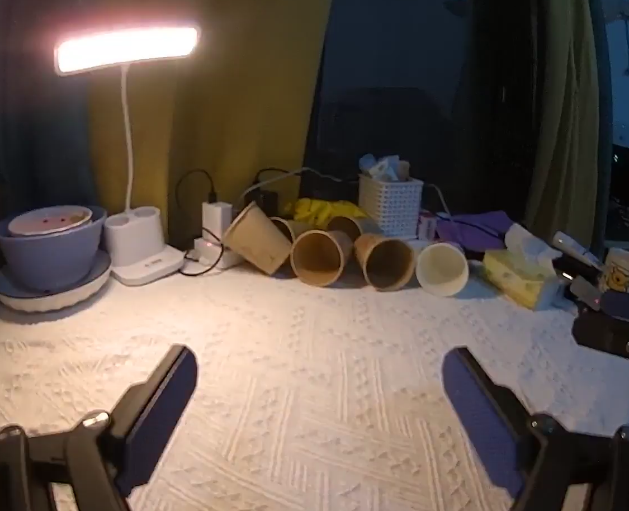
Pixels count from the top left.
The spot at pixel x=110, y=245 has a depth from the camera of 41.9 centimetres.
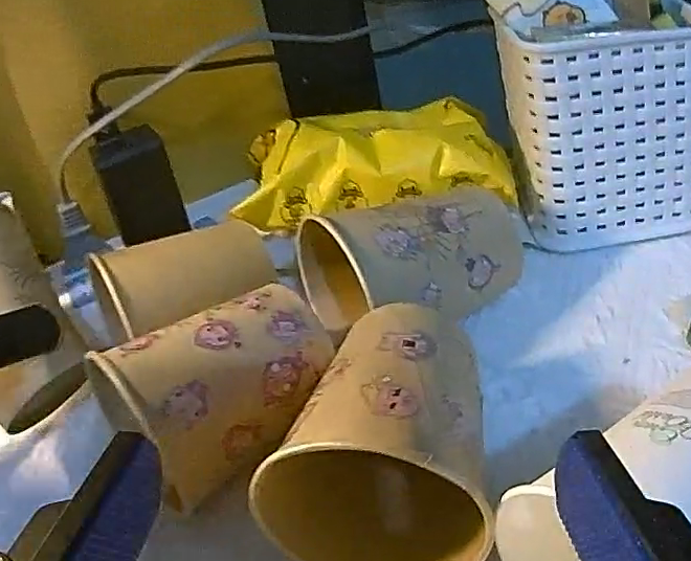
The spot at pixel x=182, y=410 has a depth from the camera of 20.7 centimetres.
